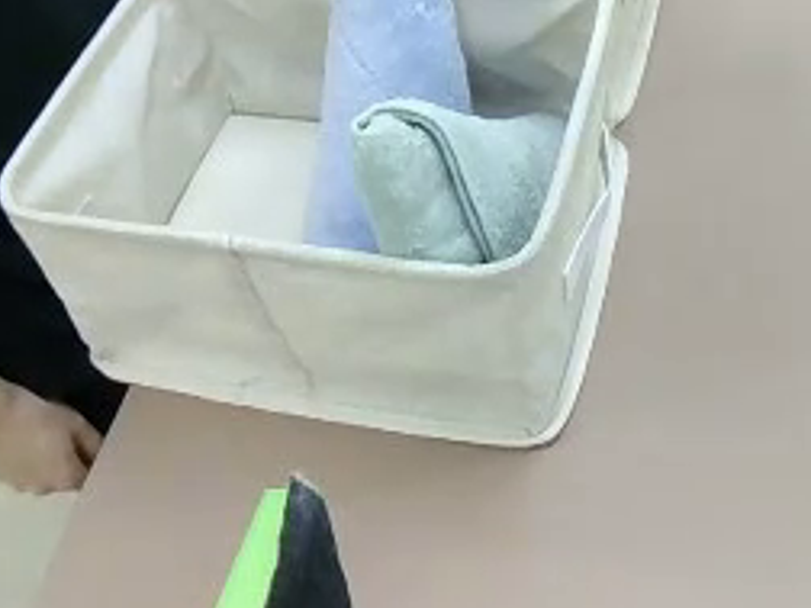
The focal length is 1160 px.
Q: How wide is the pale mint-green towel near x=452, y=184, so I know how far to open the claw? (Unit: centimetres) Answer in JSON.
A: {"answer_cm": 6.6}
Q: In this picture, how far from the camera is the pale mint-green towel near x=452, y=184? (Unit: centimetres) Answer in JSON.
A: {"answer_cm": 48.6}
